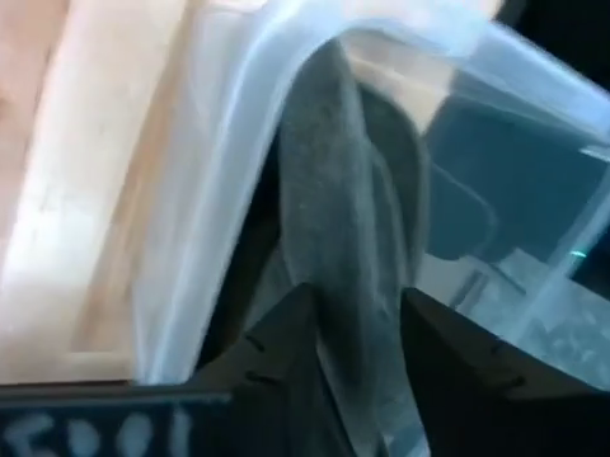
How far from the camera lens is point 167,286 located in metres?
0.29

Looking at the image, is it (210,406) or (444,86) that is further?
(444,86)

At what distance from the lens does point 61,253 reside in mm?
245

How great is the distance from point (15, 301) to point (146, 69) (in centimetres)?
15.8

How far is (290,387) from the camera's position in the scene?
6.6 cm

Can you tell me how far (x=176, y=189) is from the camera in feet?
0.83

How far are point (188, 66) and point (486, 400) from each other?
0.694 feet

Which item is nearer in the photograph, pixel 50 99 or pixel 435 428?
pixel 435 428

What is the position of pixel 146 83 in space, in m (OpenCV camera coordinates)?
(-0.081, -0.074, 0.215)

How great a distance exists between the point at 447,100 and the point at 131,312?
27.2cm

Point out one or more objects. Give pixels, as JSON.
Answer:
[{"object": "dark green hat", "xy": [353, 217]}, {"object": "clear bin", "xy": [234, 165]}]

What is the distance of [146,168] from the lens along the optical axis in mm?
239

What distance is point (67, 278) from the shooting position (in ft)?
0.84

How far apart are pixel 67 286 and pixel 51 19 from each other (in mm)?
150

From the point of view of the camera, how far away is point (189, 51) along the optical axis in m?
0.21

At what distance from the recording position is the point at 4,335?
258mm

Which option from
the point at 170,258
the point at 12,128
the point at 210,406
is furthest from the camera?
the point at 170,258

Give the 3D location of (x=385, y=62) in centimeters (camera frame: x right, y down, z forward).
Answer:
(5.2, -10.7, 26.4)
